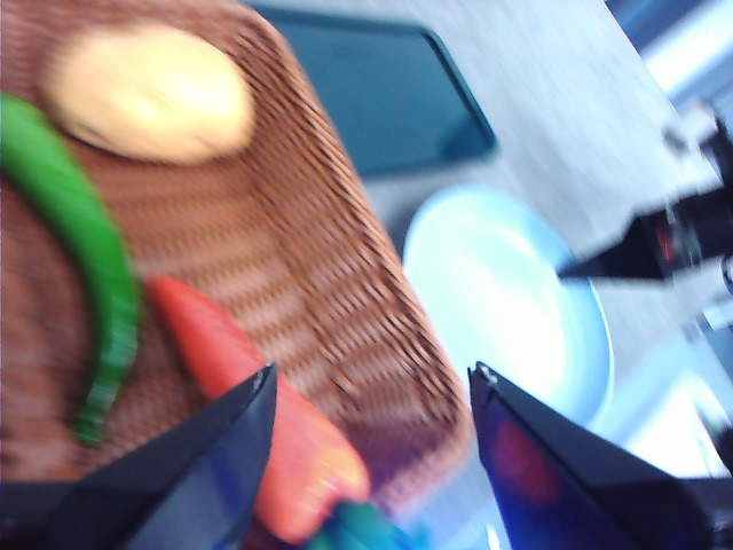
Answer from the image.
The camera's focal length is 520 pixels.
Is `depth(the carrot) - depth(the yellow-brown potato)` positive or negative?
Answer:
negative
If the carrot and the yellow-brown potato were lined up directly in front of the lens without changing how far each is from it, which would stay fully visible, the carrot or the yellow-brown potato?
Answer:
the carrot
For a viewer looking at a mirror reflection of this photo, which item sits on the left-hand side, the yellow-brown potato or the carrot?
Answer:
the carrot
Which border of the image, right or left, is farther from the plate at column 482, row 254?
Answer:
left
